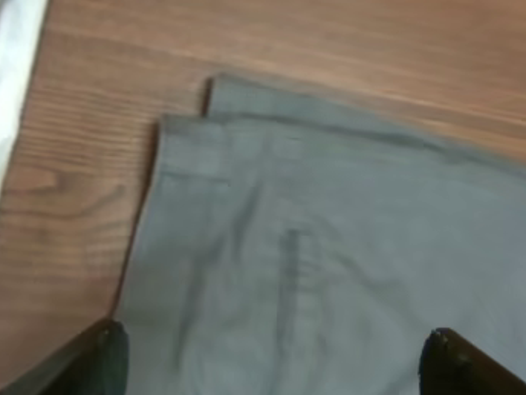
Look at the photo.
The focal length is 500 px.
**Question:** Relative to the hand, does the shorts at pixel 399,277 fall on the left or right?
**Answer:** right

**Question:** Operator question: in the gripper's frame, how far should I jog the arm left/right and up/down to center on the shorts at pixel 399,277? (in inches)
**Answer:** right: 3 inches / down: 6 inches

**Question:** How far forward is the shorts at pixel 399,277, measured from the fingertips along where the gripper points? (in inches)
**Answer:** 8 inches

